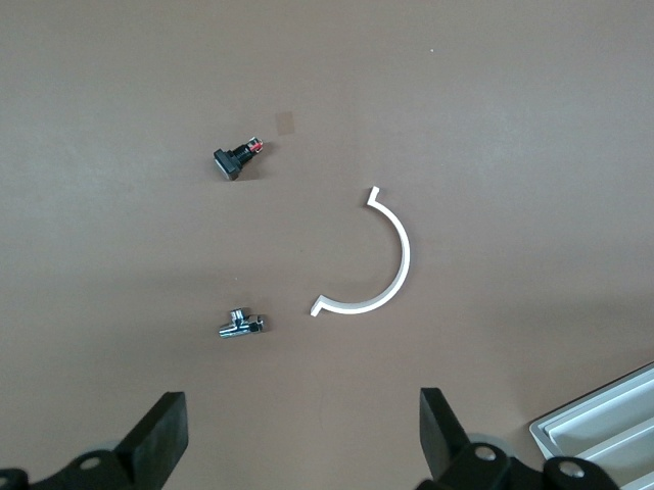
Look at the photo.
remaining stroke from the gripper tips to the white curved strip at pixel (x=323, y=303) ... 37.9 cm
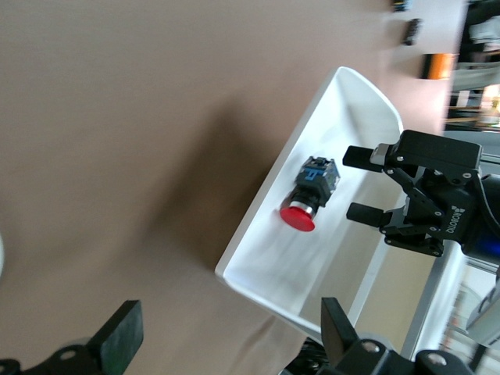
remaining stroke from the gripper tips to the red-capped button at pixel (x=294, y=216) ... 14.7 cm
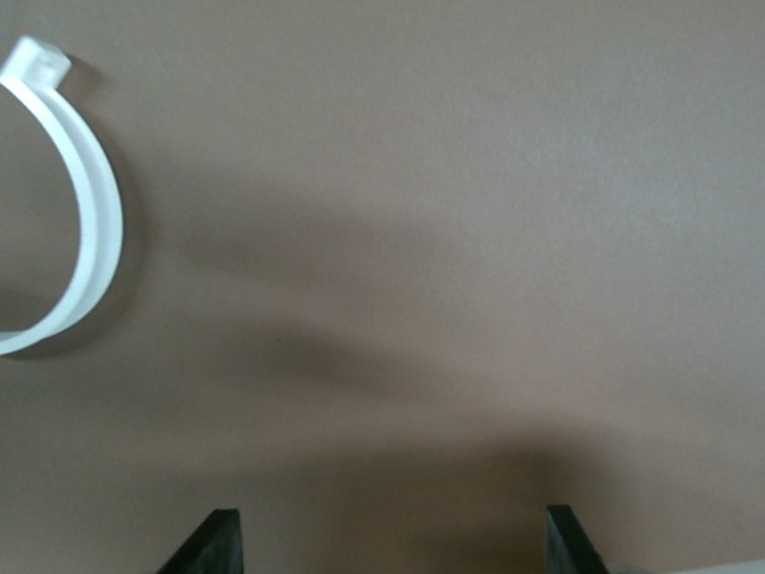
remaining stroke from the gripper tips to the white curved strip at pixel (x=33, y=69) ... 9.5 cm
